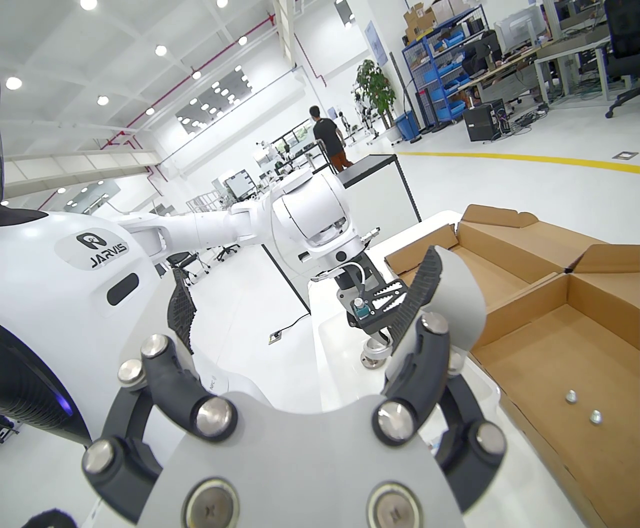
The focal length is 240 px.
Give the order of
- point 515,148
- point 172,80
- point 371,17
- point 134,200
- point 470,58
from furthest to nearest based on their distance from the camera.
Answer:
point 134,200, point 172,80, point 371,17, point 470,58, point 515,148

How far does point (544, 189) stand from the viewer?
1.697 metres

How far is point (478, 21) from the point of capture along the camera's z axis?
3221 millimetres

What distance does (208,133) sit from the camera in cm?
599.0

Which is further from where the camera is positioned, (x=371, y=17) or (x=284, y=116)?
(x=284, y=116)

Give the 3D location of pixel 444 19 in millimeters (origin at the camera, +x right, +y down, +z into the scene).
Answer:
(2060, -3545, 3296)

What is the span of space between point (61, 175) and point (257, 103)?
4.455 m

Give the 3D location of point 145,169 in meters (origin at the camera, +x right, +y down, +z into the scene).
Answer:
(-4.196, -2.236, 6.167)

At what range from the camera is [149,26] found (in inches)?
142.97

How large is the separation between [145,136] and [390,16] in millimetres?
6007

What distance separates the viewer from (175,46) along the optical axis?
4.316 m

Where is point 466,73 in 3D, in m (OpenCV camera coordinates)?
(2.473, -2.839, 3.517)

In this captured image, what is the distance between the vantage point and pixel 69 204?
575.4 cm

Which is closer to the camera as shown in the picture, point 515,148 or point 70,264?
point 70,264

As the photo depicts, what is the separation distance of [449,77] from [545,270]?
4.757 meters

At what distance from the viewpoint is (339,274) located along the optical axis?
34.9 centimetres

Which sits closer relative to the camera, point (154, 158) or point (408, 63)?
point (408, 63)

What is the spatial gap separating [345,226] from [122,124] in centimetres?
773.5

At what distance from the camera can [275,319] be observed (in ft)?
7.279

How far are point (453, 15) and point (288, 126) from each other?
387.7 centimetres

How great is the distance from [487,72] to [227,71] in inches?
218.30

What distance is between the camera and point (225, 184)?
5.825m

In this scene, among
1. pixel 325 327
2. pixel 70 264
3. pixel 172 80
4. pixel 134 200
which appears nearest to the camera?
pixel 70 264
